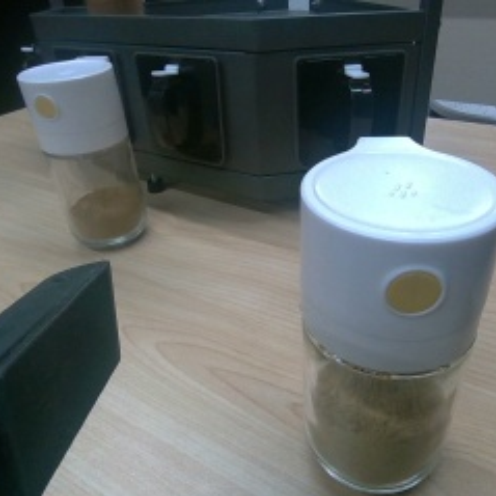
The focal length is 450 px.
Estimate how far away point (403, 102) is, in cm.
36.3
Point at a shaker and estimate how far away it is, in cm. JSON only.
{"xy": [405, 212], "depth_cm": 12.6}
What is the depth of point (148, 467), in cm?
20.9
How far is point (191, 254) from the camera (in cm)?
35.6
